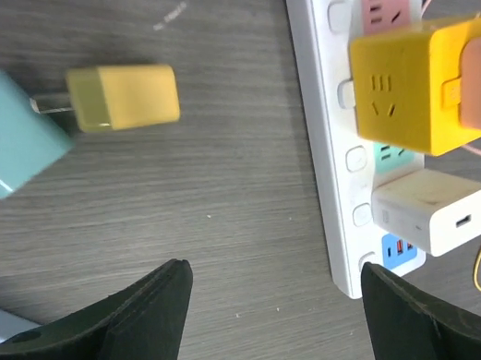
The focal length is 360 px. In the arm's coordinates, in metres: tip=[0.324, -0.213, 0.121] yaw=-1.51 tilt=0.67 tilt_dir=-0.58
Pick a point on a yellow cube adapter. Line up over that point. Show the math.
Yellow cube adapter: pixel (113, 97)
Spot straight below the gripper: (208, 201)
Error right in the image ≈ -0.049 m
Error up in the image ≈ 0.066 m
Image right, in the arm's axes = (cos(yaw), sin(yaw)) = (cos(-1.51), sin(-1.51)) = (0.061, -0.998)
Image up, in the arm's axes = (-sin(yaw), cos(yaw)) = (0.998, 0.061)
Move = error right · image right + error up · image up = -0.049 · (0.061, -0.998) + 0.066 · (0.998, 0.061) = (0.063, 0.053) m
New position = tip + move = (0.324, -0.213) + (0.063, 0.053) = (0.387, -0.160) m
Length of the move = √(0.063² + 0.053²) = 0.082 m
Lined up already (within 0.02 m)? 0.082 ≥ 0.02, so no
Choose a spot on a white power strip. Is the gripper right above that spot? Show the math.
White power strip: pixel (351, 165)
Spot straight below the gripper: (208, 201)
Error right in the image ≈ 0.087 m
Error up in the image ≈ 0.022 m
Image right, in the arm's axes = (cos(yaw), sin(yaw)) = (cos(-1.51), sin(-1.51)) = (0.061, -0.998)
Image up, in the arm's axes = (-sin(yaw), cos(yaw)) = (0.998, 0.061)
Move = error right · image right + error up · image up = 0.087 · (0.061, -0.998) + 0.022 · (0.998, 0.061) = (0.027, -0.085) m
New position = tip + move = (0.324, -0.213) + (0.027, -0.085) = (0.351, -0.298) m
Length of the move = √(0.027² + (-0.085)²) = 0.089 m
Lined up (within 0.02 m)? 0.089 ≥ 0.02, so no
